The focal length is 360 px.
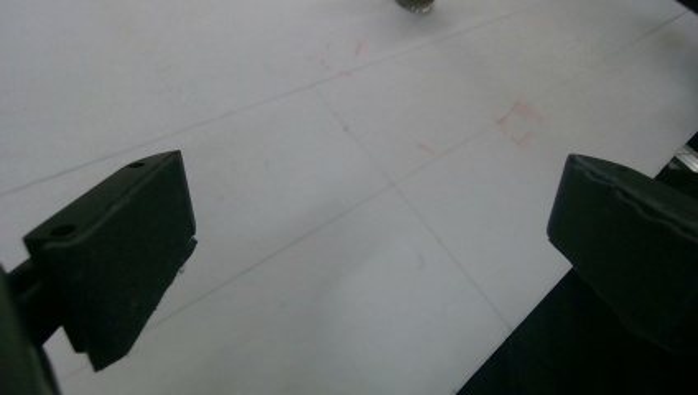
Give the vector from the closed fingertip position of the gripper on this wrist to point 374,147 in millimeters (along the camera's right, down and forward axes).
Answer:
(12, -29, 131)

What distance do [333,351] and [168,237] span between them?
12.1cm

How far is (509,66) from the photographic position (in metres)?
0.32

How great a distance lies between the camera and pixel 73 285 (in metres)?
0.05

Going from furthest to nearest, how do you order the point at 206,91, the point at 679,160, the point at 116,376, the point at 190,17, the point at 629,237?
the point at 679,160
the point at 190,17
the point at 206,91
the point at 116,376
the point at 629,237

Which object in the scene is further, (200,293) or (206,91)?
(206,91)

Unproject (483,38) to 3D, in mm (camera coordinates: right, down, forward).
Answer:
(126, -149, 333)

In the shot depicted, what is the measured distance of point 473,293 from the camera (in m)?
0.20

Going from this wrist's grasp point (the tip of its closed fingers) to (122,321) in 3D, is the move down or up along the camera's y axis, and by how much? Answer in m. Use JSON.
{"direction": "down", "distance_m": 0.026}

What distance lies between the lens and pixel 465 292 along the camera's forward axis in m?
0.20

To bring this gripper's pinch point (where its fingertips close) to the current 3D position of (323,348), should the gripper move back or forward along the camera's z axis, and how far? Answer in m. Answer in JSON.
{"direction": "forward", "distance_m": 0.062}

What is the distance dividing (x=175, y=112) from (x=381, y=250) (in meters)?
0.15

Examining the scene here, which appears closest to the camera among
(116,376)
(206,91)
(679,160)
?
(116,376)

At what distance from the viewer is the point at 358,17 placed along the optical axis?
303 mm

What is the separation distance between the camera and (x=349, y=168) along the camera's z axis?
8.87 inches

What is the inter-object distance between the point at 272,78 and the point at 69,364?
192 mm

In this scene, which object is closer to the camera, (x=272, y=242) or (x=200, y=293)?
(x=200, y=293)

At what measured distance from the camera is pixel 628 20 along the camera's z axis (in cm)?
43.0

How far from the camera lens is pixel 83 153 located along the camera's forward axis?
18.9 cm

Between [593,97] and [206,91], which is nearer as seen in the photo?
[206,91]

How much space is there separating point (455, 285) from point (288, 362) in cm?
10.0

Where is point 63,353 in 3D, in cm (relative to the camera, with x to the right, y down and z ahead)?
(-11.6, 6.3, 14.3)

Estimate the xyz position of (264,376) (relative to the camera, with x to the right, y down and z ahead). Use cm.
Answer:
(-3.8, 7.9, 15.8)

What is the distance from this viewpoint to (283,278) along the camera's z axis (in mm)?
182

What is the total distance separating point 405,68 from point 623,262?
0.809ft

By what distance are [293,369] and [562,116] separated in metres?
0.29

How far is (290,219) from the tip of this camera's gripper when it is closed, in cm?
10.0
